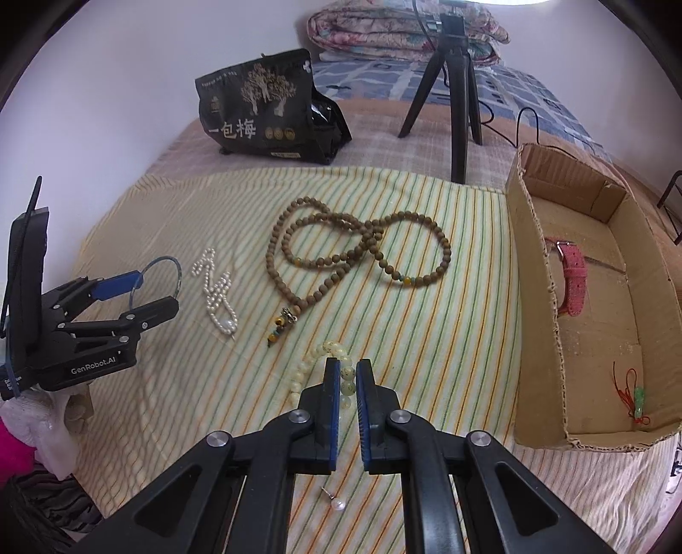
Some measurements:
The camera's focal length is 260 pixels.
What's the range from the camera to the black tripod seen at (456, 98) (centimeters)? Answer in a sentence. The camera sees the black tripod seen at (456, 98) at a depth of 19 cm.
The cardboard box seen at (533, 298) to the small pearl stud seen at (337, 505), how far (centimeters)? Answer in a sentence. From the cardboard box seen at (533, 298) to the small pearl stud seen at (337, 505) it is 18 cm.
Checking: how far is the cardboard box seen at (533, 298) from my camera right now (centimeters)? Answer in a sentence. The image puts the cardboard box seen at (533, 298) at a depth of 14 cm.
How far from the camera would you say the point at (193, 298) is (centimeters)? Answer in a sentence. Along the camera's viewing axis, the point at (193, 298) is 22 cm out.
The point at (384, 88) — depth (centimeters)? Answer in a sentence. The point at (384, 88) lies at roughly 46 cm from the camera.
Along the viewing direction, how far away is the point at (252, 235) (centimeters)? Answer in a sentence. The point at (252, 235) appears at a camera distance of 24 cm.
Which object, the small pearl stud seen at (337, 505) or the point at (443, 200), has more distance to the camera? Answer in a sentence. Of the small pearl stud seen at (337, 505) and the point at (443, 200), the one sitting further away is the point at (443, 200).
camera to the point at (291, 203) distance pls
In centimeters, please. Answer in a sentence. The distance between the lens and the point at (291, 203) is 24 cm.
